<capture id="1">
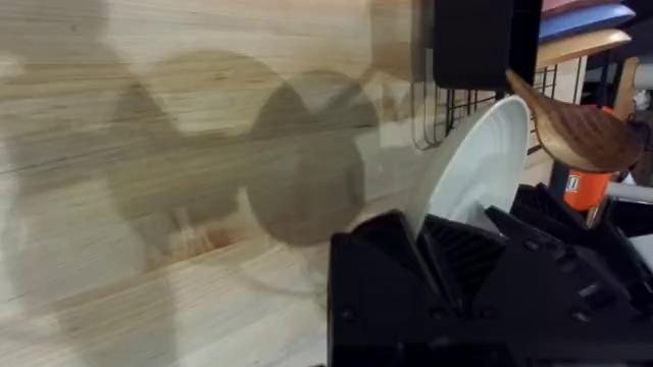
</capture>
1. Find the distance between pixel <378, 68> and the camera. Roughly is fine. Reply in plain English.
Estimated at 15 inches.
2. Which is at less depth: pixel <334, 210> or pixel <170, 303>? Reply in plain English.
Pixel <170, 303> is in front.
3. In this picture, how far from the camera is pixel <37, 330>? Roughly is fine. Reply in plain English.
Maybe 10 inches.
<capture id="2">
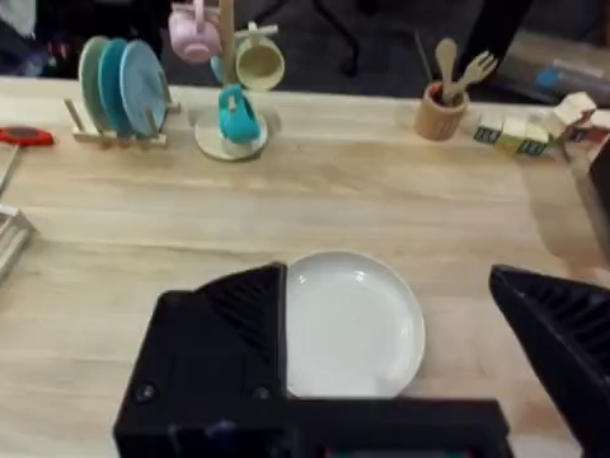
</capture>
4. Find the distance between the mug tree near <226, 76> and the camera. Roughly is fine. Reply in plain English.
Approximately 22 inches.
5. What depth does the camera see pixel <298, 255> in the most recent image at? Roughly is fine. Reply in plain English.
22 inches, roughly.
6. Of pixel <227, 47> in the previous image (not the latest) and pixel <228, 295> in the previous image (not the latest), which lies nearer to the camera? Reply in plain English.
The nearer one is pixel <227, 47> in the previous image (not the latest).
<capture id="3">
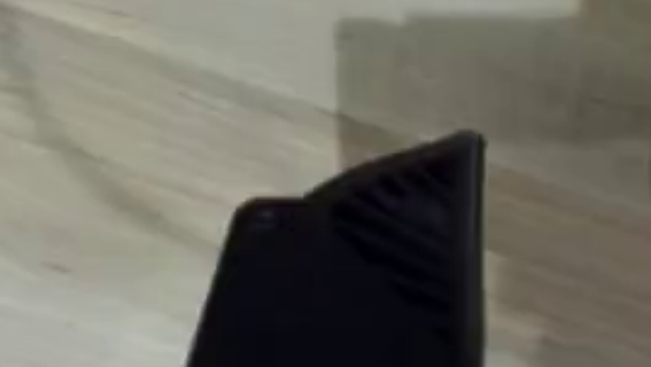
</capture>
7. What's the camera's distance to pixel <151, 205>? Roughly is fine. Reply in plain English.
It's roughly 11 inches from the lens.
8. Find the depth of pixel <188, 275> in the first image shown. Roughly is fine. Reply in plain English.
Approximately 12 inches.
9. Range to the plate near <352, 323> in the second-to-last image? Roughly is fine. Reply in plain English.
20 inches, roughly.
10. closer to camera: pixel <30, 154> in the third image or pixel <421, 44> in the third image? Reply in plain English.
Should be pixel <421, 44> in the third image.
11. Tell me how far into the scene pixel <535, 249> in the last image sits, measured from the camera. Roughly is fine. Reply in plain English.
10 inches.
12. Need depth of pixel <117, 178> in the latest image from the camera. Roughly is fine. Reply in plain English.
Roughly 11 inches from the viewpoint.
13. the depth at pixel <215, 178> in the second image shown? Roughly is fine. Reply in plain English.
Pixel <215, 178> in the second image shown sits about 24 inches away.
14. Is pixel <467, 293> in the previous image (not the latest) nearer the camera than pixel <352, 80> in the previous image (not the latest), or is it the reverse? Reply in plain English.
Pixel <467, 293> in the previous image (not the latest), by the look of it.
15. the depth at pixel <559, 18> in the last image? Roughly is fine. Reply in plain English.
Roughly 9 inches.
